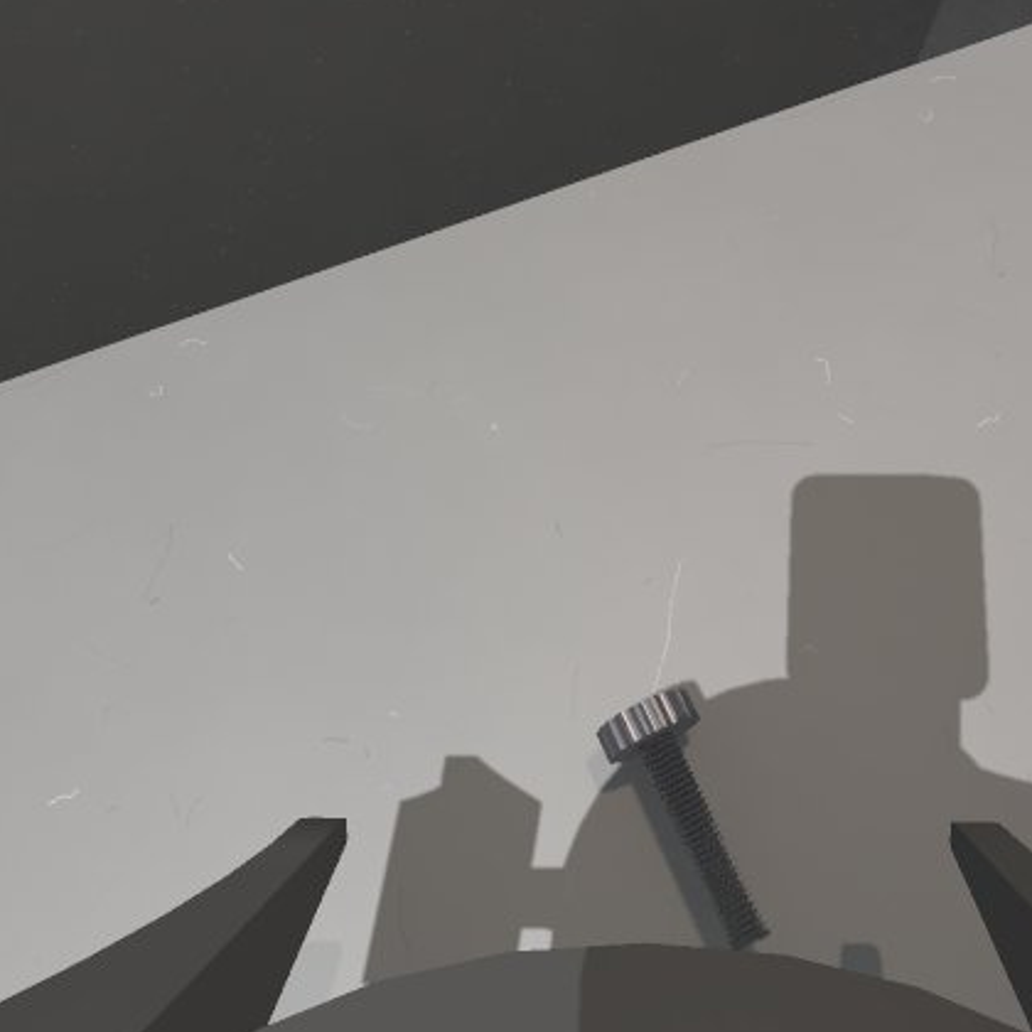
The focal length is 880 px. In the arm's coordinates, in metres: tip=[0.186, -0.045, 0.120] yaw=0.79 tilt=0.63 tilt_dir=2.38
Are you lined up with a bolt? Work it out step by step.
Bolt: at (684, 802)
Spot straight below the gripper: (648, 850)
Offset right in the image ≈ 0.006 m
Offset up in the image ≈ 0.008 m
Image right, in the arm's axes = (cos(yaw), sin(yaw)) = (cos(0.79), sin(0.79)) = (0.704, 0.710)
Image up, in the arm's axes = (-sin(yaw), cos(yaw)) = (-0.710, 0.704)
Move = offset right · image right + offset up · image up = 0.006 · (0.704, 0.710) + 0.008 · (-0.710, 0.704) = (-0.001, 0.010) m
New position = tip + move = (0.186, -0.045) + (-0.001, 0.010) = (0.185, -0.035) m
Distance to move = √((-0.001)² + 0.010²) = 0.010 m
Lined up (within 0.02 m)? 0.010 < 0.02, so yes
